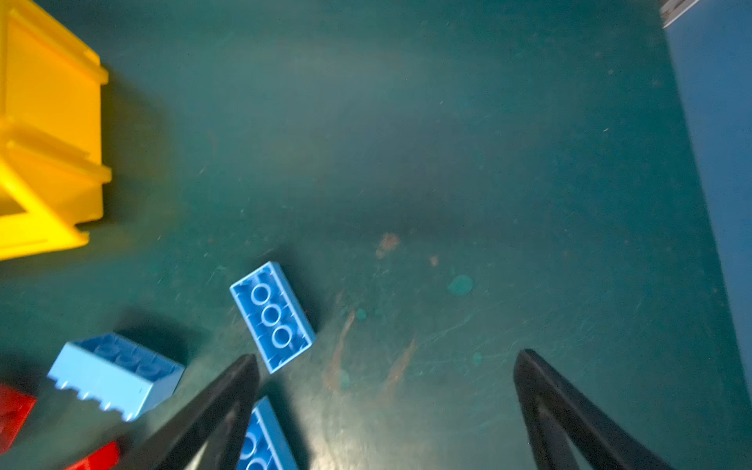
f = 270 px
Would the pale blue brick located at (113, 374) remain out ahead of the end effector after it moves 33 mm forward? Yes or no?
Yes
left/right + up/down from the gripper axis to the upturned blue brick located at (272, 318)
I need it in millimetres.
left: 73, then down: 58
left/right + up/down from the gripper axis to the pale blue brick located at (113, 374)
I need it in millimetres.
left: 166, then down: 72
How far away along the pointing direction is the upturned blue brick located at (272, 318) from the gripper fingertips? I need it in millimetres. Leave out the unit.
79
